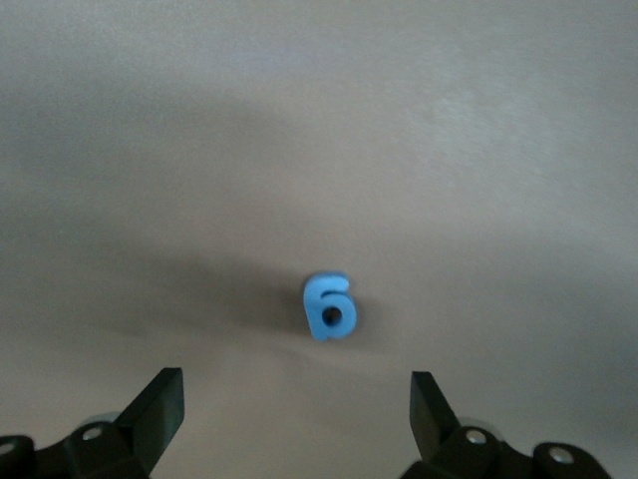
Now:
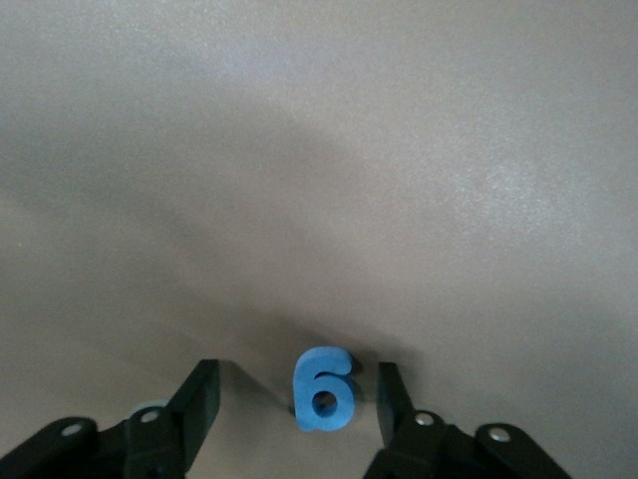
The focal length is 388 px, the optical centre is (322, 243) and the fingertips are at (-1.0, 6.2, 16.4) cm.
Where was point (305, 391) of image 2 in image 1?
[315, 309]
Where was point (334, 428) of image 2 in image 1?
[343, 335]
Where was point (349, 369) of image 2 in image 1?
[347, 286]
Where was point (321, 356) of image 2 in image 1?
[323, 279]
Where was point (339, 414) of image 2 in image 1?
[345, 323]
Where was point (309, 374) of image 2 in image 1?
[316, 295]
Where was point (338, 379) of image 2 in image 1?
[340, 296]
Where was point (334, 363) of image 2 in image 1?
[335, 284]
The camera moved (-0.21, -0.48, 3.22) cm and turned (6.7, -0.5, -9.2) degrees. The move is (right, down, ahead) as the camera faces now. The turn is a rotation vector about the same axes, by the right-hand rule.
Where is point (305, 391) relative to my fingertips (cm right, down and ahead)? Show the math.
Match in image 1: (315, 309)
Lens distortion: small
Without the rotation = (315, 309) rotated by (-6.7, 0.5, 9.2) degrees = (304, 355)
Shift in y = 355 - 391 = -36 px
Pixels from centre = 355 - 243 = 112 px
Depth = (focal length · move down - pixels from centre · move ahead) / shift = (388 · (-0.48) - 112 · 3.22) / (-36) = (-186.24 - 360.64) / (-36) = -546.88 / (-36) = 15.2 cm
Right of the camera = (x - centre x) · depth / focal length = (305 - 322) · 15.2 / 388 = -0.7 cm
Down from the camera = (y - centre y) · depth / focal length = (391 - 243) · 15.2 / 388 = 5.8 cm
Offset = (right, down, depth) - fingertips = (-0.7, 5.8, 15.2) - (-1.0, 6.2, 16.4) = (0.3, -0.4, -1.2) cm
Between the fingers? yes
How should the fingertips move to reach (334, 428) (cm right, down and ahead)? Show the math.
Match in image 1: (343, 335)
Lens distortion: small
Without the rotation = (343, 335) rotated by (-6.7, 0.5, 9.2) degrees = (328, 387)
Shift in y = 387 - 428 = -41 px
Pixels from centre = 387 - 243 = 144 px
Depth = (focal length · move down - pixels from centre · move ahead) / shift = (388 · (-0.48) - 144 · 3.22) / (-41) = (-186.24 - 463.68) / (-41) = -649.92 / (-41) = 15.9 cm
Right of the camera = (x - centre x) · depth / focal length = (334 - 322) · 15.9 / 388 = 0.5 cm
Down from the camera = (y - centre y) · depth / focal length = (428 - 243) · 15.9 / 388 = 7.6 cm
Offset = (right, down, depth) - fingertips = (0.5, 7.6, 15.9) - (-1.0, 6.2, 16.4) = (1.5, 1.4, -0.5) cm
Between the fingers? maybe
